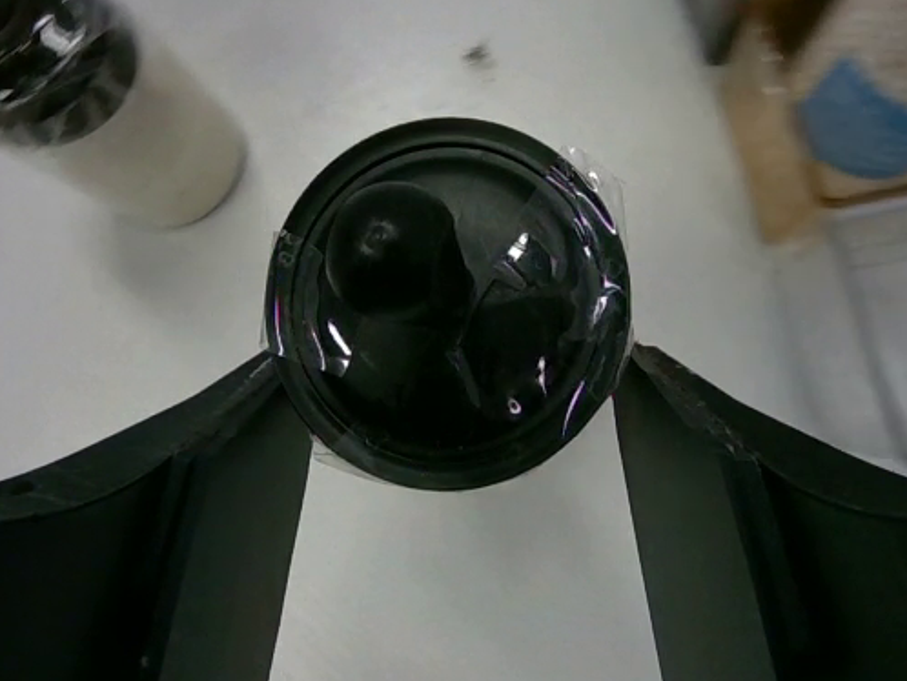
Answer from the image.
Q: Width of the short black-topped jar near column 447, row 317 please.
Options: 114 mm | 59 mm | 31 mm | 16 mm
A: 59 mm
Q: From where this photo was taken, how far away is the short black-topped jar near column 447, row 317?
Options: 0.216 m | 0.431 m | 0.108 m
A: 0.108 m
